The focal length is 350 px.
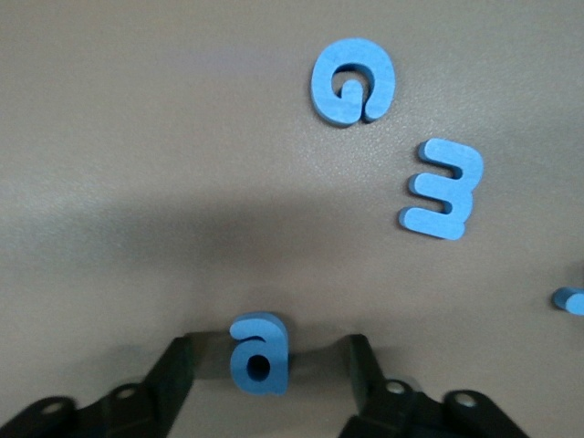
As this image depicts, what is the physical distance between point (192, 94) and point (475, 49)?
0.113 meters

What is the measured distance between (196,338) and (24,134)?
112mm

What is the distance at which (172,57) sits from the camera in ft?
0.462

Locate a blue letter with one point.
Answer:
[260,352]

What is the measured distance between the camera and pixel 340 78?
13.9cm

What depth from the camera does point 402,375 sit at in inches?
5.89

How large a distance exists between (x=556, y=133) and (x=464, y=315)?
8.1cm

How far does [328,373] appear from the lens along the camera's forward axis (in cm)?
15.1

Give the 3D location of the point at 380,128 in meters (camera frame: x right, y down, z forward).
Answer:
(0.034, -0.037, 0.140)

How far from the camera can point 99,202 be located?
0.485 feet

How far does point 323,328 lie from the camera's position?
0.489 ft

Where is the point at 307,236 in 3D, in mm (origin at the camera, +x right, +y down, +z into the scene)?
(5, 7, 146)

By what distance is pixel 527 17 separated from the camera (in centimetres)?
13.4

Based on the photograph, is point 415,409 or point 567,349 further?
point 567,349

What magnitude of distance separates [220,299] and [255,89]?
0.088 m

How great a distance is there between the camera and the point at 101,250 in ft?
0.492

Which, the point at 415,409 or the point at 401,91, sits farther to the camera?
the point at 401,91

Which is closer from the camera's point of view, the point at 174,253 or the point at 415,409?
the point at 415,409
